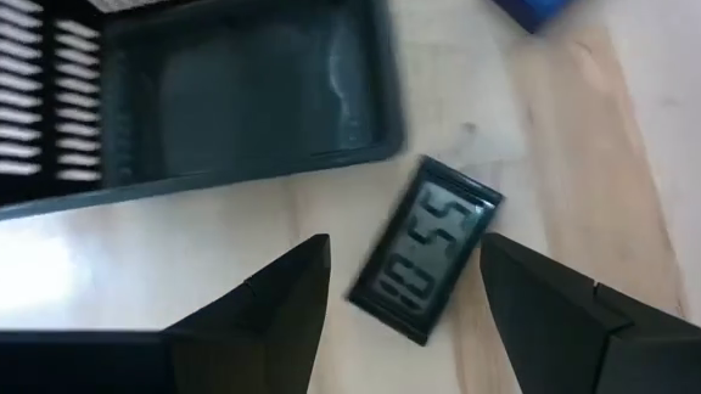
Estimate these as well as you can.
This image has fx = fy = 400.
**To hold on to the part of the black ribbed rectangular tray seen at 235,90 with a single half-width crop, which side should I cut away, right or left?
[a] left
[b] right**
[b]

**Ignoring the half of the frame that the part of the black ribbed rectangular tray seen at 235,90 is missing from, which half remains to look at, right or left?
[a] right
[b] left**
[b]

